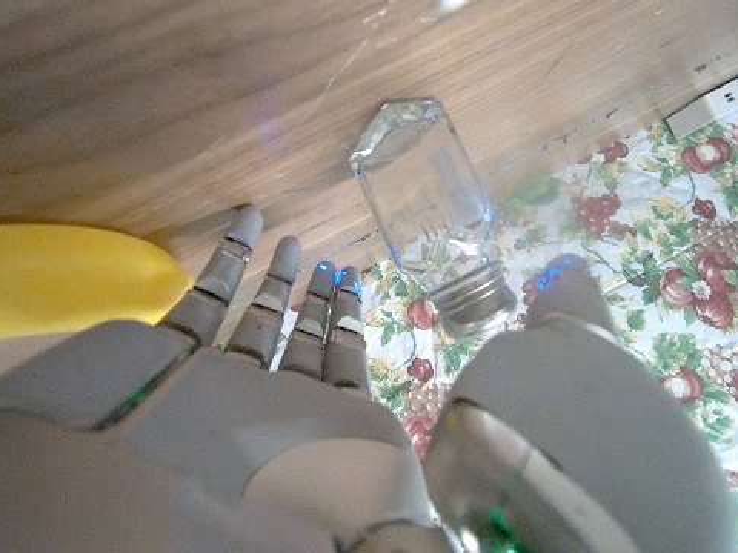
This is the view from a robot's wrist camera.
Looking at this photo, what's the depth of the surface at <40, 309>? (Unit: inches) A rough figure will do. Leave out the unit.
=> 4
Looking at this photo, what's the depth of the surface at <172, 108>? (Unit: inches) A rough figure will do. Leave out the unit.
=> 4
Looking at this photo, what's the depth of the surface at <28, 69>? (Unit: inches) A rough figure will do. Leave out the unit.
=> 3
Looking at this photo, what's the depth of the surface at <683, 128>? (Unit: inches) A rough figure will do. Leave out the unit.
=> 27
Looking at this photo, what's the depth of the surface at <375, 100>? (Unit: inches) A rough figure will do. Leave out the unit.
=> 6
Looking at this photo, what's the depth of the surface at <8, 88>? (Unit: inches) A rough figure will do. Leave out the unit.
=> 3
